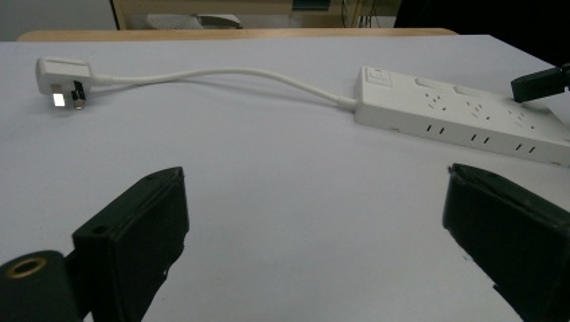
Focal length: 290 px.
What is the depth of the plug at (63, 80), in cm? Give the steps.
True size ≈ 4.1 cm
Opposite edges: (60, 106), (66, 58)
Size in the image = √((66 - 60)² + (106 - 58)²) = 48 px
Depth = focal length · true size / size in the image = 290 · 4.1 / 48 = 24.8 cm
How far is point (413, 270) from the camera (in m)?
0.180
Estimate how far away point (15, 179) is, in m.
0.194
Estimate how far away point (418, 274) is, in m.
0.178
